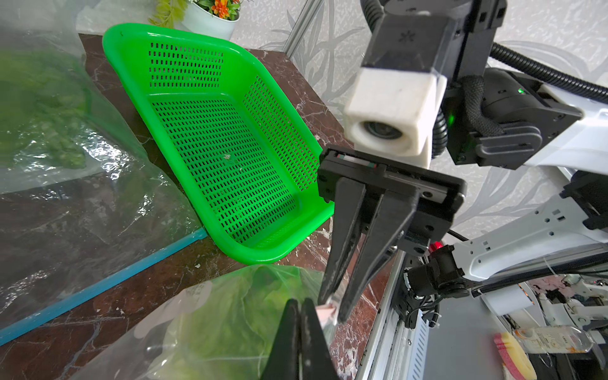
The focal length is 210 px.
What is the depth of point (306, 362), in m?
0.063
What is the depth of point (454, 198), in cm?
13.6
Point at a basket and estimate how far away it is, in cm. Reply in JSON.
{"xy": [213, 157], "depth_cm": 38.6}
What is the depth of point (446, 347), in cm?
50.5
